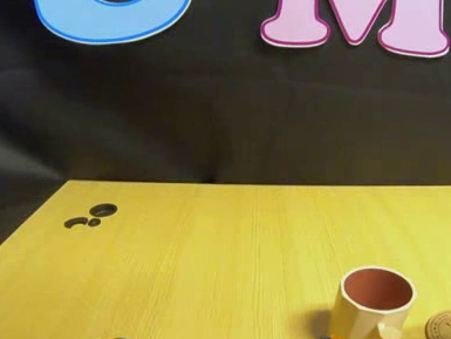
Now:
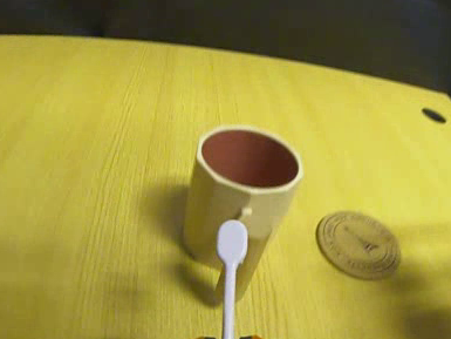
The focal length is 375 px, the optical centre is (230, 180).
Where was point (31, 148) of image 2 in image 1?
[188, 289]
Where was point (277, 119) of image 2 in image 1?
[379, 244]
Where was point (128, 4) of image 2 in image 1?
[237, 152]
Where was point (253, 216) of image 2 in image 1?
[385, 328]
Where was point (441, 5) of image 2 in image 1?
out of view
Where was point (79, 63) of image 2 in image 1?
[204, 209]
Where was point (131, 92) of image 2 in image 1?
[258, 234]
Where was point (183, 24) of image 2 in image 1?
[286, 165]
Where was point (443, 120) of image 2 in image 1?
out of view
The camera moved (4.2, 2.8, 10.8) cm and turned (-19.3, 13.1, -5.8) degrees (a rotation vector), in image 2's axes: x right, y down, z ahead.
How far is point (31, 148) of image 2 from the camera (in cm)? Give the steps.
Same point in image 1: (188, 289)
Lens distortion: too large to triangulate
Depth by eye ≈ 36.1 cm
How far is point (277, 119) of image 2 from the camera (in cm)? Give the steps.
Same point in image 1: (379, 244)
Lens distortion: too large to triangulate
Depth by eye ≈ 49.7 cm
